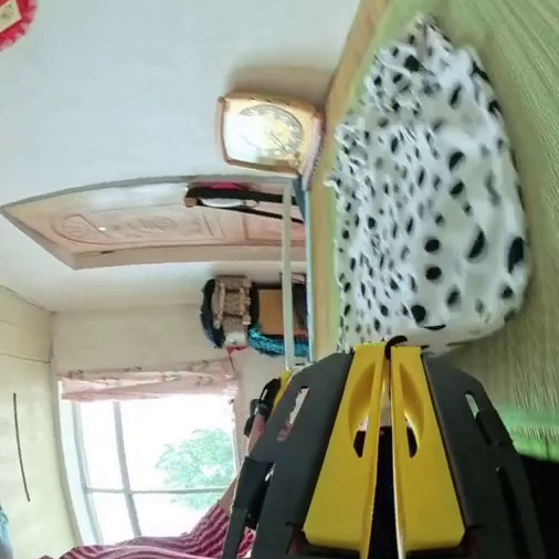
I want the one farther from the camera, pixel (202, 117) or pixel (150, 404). Pixel (150, 404)
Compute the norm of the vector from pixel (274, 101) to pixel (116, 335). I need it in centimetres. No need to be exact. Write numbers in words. Two hundred sixty-two centimetres
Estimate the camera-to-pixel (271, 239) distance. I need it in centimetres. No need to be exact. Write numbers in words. Two hundred five centimetres
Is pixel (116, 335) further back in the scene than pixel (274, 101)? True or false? True
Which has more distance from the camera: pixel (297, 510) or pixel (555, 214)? Pixel (555, 214)
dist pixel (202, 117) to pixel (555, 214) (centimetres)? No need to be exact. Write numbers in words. One hundred twelve centimetres
